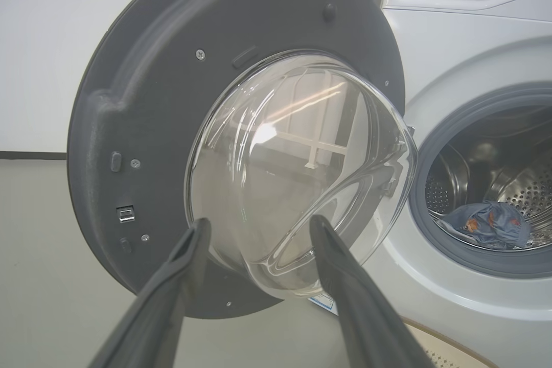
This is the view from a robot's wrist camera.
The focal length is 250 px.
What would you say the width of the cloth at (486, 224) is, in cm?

I'd say 9.3 cm.

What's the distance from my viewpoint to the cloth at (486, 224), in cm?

Roughly 48.4 cm.

